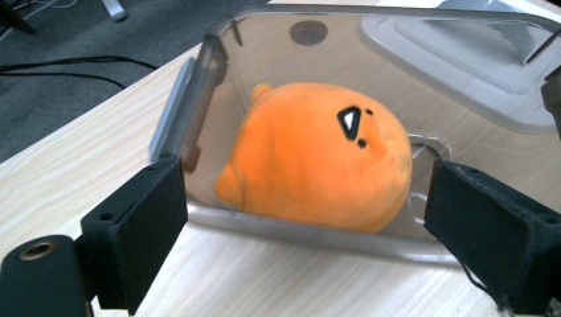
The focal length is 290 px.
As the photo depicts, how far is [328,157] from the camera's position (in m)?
0.173

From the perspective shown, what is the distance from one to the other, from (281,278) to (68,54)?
1.564 metres

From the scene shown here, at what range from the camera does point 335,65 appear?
34.5 cm

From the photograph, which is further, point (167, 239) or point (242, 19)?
point (242, 19)

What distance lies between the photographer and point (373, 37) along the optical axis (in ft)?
1.183

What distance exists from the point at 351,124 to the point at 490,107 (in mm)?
223

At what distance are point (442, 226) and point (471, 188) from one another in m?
0.019

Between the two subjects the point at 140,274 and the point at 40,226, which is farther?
the point at 40,226

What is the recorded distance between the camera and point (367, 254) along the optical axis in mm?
250

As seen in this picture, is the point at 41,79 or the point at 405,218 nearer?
the point at 405,218

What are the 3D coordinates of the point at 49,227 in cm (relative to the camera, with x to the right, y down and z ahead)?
(-23.1, 7.1, 28.5)

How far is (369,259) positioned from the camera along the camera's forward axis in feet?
0.813

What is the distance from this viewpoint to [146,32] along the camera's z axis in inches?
52.61

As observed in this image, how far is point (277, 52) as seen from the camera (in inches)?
14.28

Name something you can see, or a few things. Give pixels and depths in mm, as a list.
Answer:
- orange plush toy (318, 175): 173 mm

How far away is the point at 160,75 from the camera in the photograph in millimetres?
363

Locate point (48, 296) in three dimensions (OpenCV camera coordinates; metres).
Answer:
(-0.039, 0.024, 0.048)
